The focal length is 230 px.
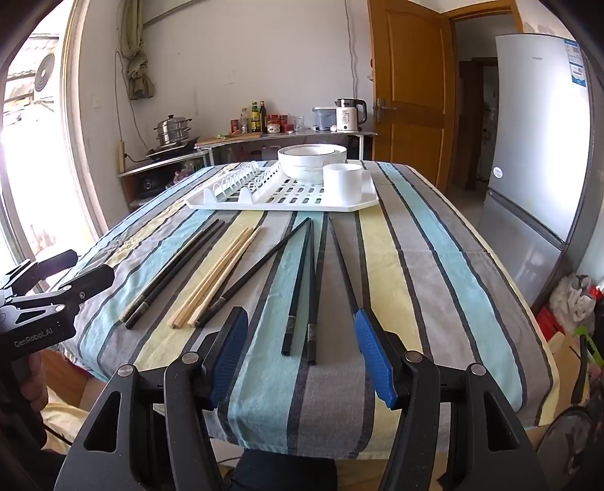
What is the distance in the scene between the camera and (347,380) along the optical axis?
0.153m

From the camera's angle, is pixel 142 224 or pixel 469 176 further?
pixel 469 176

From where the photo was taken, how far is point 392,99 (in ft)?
4.240

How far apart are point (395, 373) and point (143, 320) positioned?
243mm

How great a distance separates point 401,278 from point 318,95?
6.023 feet

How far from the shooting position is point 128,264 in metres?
0.287

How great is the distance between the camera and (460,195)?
238.3 cm

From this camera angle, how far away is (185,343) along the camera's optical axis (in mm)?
182

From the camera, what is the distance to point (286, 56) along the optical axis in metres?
1.342

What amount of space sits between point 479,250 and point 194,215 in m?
0.504

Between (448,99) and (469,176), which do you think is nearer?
(448,99)

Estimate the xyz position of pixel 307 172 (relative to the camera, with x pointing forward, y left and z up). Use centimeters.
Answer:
(45.6, -1.6, 16.7)

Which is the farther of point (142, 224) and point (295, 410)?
point (142, 224)

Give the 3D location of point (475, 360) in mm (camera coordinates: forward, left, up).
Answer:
(147, -156, -95)

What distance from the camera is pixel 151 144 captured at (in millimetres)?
1566

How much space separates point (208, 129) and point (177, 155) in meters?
0.475

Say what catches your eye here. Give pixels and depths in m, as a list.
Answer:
- slotted white plastic rack (279, 193): 0.463 m

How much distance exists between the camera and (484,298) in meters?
0.204
